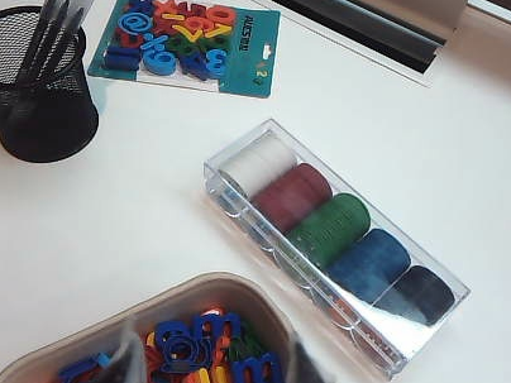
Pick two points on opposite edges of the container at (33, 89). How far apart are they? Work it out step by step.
Actual size ≈ 12.9 cm
Opposite edges: (2, 10), (74, 153)
Size in the image = sqrt((74 - 2)^2 + (153 - 10)^2) = 160 px
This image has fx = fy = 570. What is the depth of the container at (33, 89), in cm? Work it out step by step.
Depth = focal length * actual size / size in the image = 570 * 12.9 / 160 = 46.0 cm
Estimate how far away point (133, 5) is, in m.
0.61
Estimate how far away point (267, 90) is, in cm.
56.3
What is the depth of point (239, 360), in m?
0.37
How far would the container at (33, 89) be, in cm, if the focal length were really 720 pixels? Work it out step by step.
Depth = focal length * actual size / size in the image = 720 * 12.9 / 160 = 58.0 cm
